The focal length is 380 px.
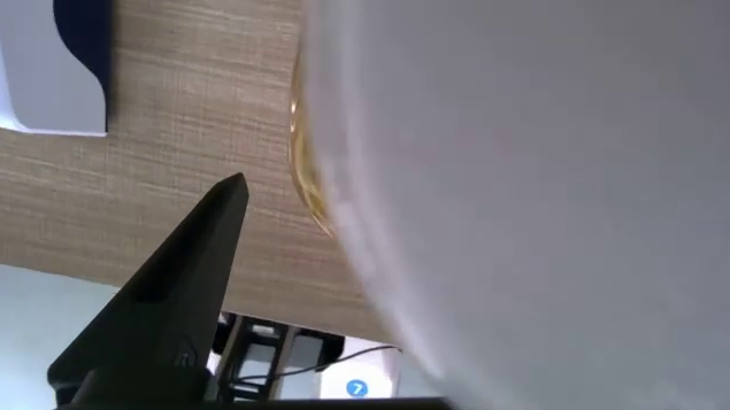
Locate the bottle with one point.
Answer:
[514, 170]

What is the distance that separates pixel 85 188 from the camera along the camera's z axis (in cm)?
20.3

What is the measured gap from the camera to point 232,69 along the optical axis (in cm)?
18.3

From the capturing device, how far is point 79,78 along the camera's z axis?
16.3 cm

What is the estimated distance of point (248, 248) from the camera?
202mm

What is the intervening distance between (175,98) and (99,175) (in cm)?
6.2

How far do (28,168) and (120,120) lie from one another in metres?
0.063

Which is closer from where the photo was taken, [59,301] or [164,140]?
[164,140]

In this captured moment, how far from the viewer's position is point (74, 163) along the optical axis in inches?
7.90

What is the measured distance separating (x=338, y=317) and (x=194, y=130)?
124 mm

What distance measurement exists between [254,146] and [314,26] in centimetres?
6.4

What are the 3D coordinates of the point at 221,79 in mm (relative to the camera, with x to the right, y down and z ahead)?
(-70, -61, 185)

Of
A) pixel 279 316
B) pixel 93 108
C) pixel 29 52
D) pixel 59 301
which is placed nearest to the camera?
pixel 29 52

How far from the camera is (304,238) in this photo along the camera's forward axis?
19.9 centimetres

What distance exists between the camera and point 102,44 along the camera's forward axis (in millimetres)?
171

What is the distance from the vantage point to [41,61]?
0.477 ft

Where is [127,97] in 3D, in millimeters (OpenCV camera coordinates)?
(-121, -55, 190)

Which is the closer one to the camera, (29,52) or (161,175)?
(29,52)
